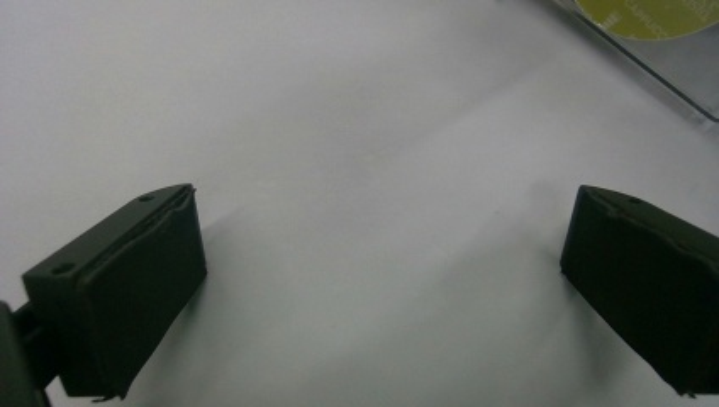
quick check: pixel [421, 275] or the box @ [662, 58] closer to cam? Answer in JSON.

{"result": "pixel [421, 275]"}

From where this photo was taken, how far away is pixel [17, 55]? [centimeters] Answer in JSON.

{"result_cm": 12.3}

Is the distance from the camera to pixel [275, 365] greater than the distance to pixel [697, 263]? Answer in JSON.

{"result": true}

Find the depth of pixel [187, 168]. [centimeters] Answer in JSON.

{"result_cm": 10.8}

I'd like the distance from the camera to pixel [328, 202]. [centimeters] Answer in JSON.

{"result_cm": 10.4}

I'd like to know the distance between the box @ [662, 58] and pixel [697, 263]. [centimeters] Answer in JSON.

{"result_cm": 10.2}

